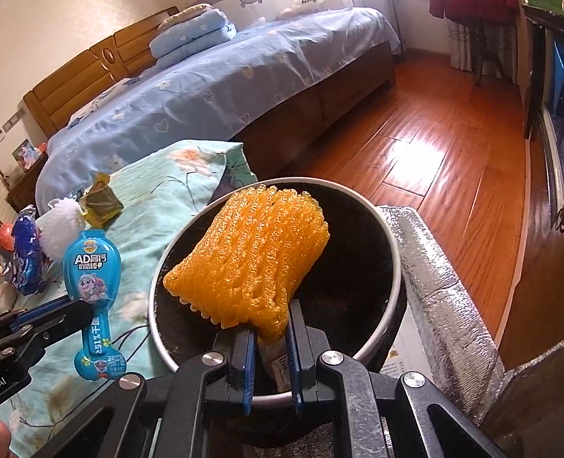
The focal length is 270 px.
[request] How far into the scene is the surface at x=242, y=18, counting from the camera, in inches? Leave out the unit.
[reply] 69.3
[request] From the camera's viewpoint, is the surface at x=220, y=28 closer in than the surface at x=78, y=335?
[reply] no
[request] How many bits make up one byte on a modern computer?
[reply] Eight bits
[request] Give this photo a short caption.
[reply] Gripper holding orange object over bin
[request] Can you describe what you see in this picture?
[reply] A gripper holds a bumpy orange object above a round black bin in a bedroom, with a blue package and some wrappers on a floral cloth to the left and a bed behind.
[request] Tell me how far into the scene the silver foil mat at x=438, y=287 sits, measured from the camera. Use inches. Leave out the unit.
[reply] 14.7
